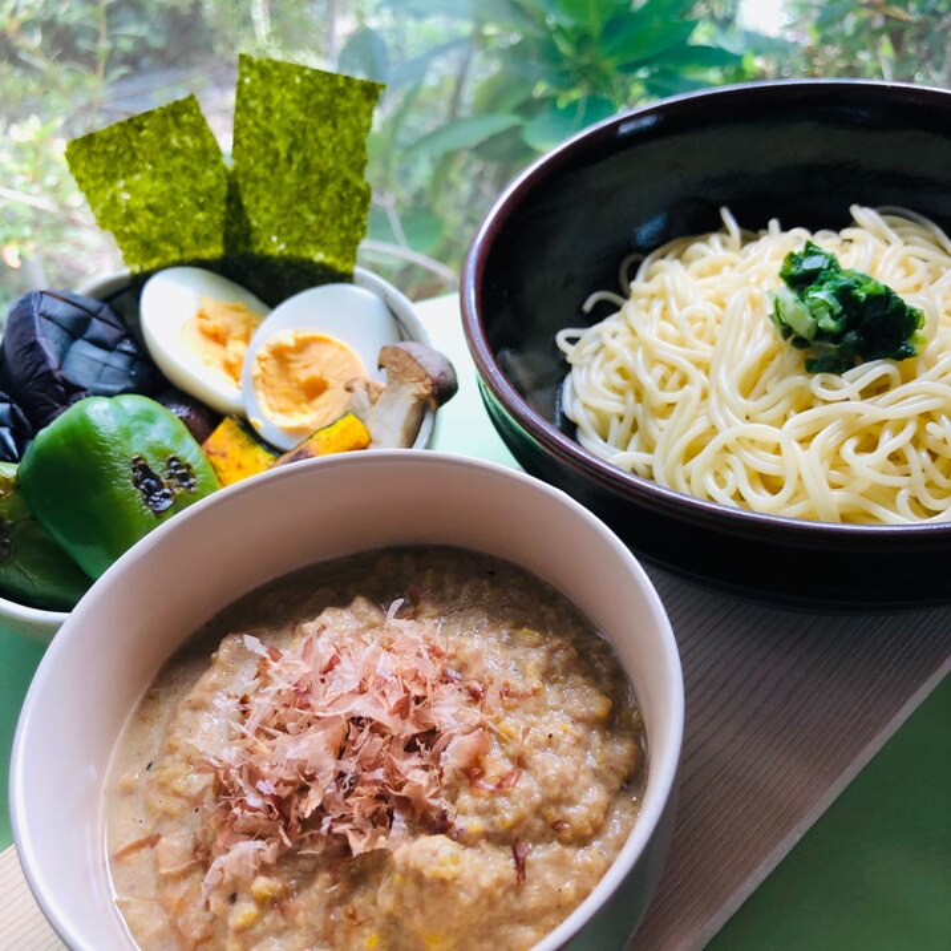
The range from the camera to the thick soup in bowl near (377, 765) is 33.8 centimeters.
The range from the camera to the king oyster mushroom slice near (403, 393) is 44.5 centimeters.
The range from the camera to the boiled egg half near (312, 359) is 49.3 centimeters.
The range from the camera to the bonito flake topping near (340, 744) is 34.1 centimeters.
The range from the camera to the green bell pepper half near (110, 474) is 43.0 centimeters.
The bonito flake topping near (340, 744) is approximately 6.9 centimeters in width.
